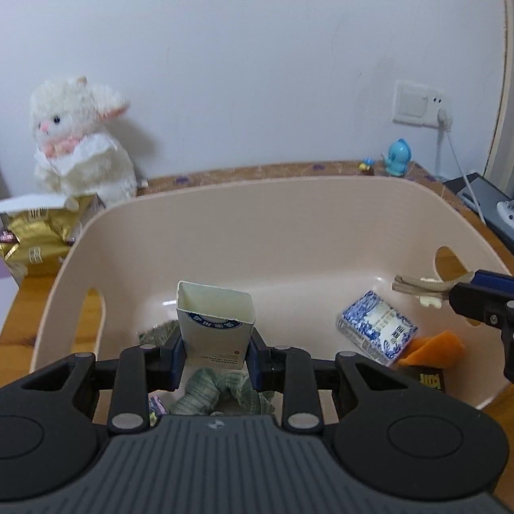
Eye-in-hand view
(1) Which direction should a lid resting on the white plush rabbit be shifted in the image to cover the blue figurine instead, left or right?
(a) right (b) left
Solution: a
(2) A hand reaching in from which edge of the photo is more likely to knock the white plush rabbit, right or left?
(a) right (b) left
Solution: b
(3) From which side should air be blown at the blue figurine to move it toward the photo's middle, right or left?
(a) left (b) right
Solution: b
